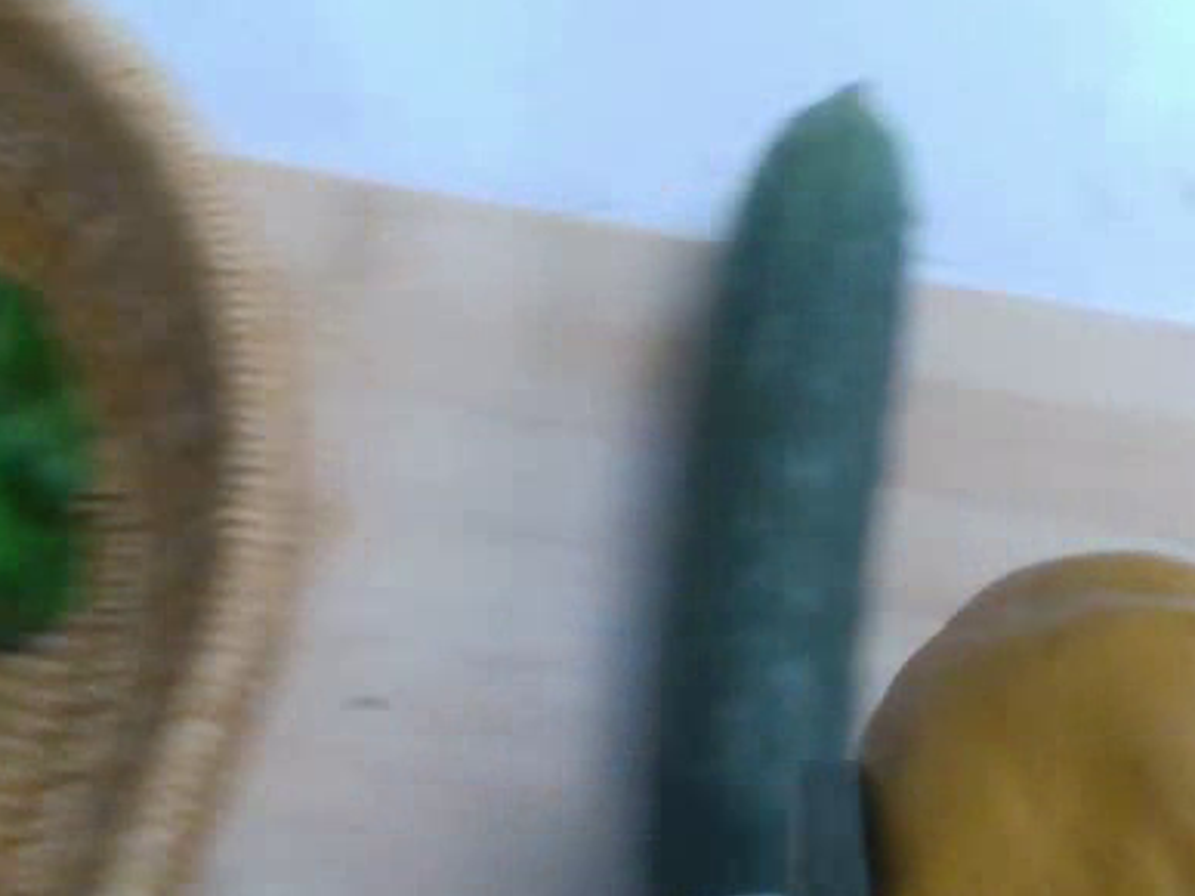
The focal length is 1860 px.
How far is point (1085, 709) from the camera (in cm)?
16.5
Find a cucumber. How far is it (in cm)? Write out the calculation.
Location: (792, 406)
Edges: (674, 516), (867, 541)
Span in pixels = √((867 − 674)² + (541 − 516)²) = 195 px
Actual span ≈ 4.0 cm
Distance from the camera = focal length × actual span ÷ span in pixels = 1860 × 4.0 ÷ 195 = 38.2 cm
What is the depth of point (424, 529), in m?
0.379
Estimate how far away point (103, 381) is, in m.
0.351
